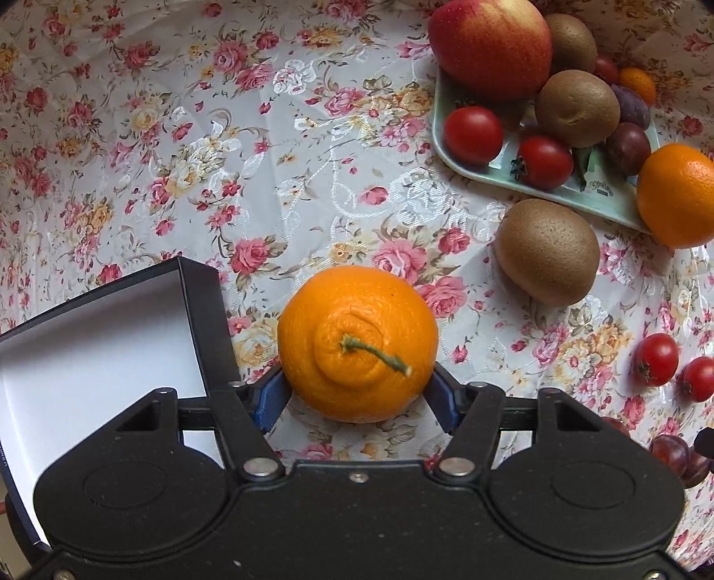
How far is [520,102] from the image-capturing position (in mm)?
168

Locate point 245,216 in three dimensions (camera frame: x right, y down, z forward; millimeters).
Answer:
(-66, -43, 180)

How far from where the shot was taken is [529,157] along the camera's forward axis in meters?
0.15

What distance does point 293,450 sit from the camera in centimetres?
16.2

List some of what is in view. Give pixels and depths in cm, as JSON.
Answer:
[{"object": "green tray", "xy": [598, 196], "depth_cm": 16.7}, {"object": "stemmed orange", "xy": [357, 346], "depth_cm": 10.9}, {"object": "open box", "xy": [89, 353], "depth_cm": 17.2}, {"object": "loose kiwi", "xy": [548, 252], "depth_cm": 13.1}]

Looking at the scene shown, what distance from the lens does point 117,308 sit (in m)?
0.17

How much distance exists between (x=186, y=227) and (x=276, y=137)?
0.08 metres

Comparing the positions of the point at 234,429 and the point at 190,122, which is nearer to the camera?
the point at 234,429

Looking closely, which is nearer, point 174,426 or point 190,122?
point 174,426

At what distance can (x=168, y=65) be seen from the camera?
17.8 centimetres

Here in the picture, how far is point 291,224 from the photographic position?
177 mm

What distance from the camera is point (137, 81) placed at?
176mm

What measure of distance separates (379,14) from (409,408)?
26.1cm

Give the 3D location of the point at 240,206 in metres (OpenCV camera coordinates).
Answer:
(-0.070, -0.049, 0.181)

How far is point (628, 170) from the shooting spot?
0.497ft

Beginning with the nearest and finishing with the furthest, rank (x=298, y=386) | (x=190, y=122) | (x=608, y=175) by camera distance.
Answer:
(x=298, y=386) < (x=608, y=175) < (x=190, y=122)

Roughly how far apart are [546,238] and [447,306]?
61mm

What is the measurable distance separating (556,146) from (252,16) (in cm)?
22.1
